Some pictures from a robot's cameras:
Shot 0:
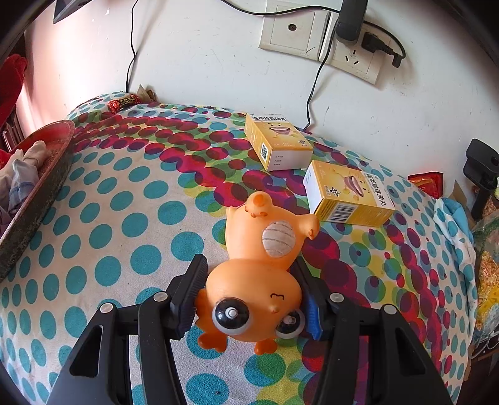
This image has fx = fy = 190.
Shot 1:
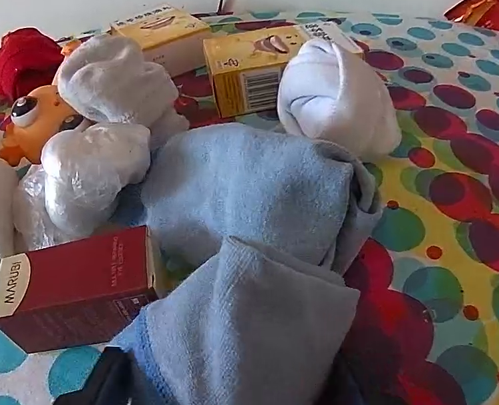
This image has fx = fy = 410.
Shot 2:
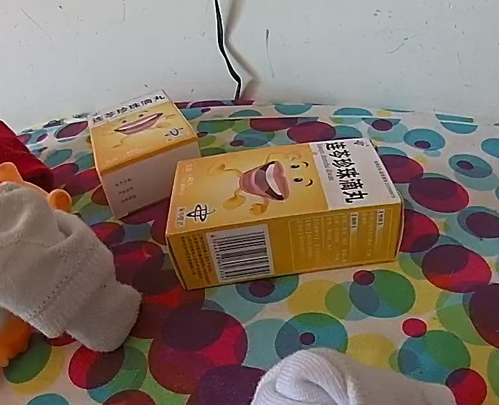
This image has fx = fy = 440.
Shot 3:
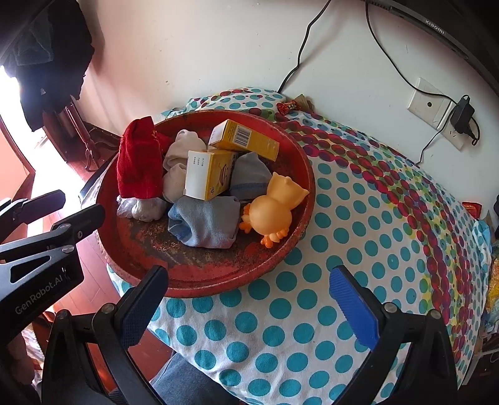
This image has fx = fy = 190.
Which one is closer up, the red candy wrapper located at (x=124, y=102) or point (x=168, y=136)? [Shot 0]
point (x=168, y=136)

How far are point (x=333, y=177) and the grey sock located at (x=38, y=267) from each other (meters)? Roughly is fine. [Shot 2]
0.11 m

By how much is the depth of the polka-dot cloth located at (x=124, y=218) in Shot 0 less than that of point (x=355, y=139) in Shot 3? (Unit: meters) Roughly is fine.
0.22 m

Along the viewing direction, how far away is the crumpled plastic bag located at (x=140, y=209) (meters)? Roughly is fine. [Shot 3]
0.22 m

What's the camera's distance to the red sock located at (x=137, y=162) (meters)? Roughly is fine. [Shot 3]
0.18 m

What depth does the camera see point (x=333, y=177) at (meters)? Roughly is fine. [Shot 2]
0.17 m

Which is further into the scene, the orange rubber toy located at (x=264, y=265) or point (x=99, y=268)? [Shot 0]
point (x=99, y=268)

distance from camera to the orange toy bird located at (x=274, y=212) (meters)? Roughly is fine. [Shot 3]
0.21 m

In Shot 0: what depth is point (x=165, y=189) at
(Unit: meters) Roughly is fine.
0.17 m

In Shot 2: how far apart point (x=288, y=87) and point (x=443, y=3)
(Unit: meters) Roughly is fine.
0.12 m

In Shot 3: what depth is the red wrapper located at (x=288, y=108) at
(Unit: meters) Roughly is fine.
0.38 m

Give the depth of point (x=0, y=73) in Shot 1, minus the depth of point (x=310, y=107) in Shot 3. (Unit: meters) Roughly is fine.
-0.15 m

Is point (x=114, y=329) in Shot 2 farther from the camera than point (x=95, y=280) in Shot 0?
yes

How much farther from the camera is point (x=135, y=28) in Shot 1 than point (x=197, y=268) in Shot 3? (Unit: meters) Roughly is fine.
0.06 m

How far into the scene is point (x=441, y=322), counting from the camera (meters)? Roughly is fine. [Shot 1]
0.13 m

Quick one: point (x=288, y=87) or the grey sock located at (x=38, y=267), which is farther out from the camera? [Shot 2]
point (x=288, y=87)

